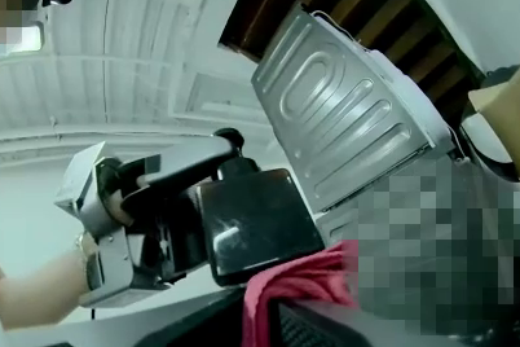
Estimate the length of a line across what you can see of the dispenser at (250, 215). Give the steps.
Actual span ≈ 6.2 cm
Opposite edges: (205, 235), (299, 195)
Span in the image = √((299 - 205)² + (235 - 195)²) = 102 px
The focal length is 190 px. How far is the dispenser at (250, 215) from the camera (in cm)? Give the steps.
Depth = focal length × actual span / span in the image = 190 × 6.2 / 102 = 11.5 cm
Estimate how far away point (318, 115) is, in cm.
67.1
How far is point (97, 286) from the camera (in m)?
0.124
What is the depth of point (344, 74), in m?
0.562
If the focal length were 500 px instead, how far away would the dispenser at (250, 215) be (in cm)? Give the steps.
Depth = focal length × actual span / span in the image = 500 × 6.2 / 102 = 30.4 cm
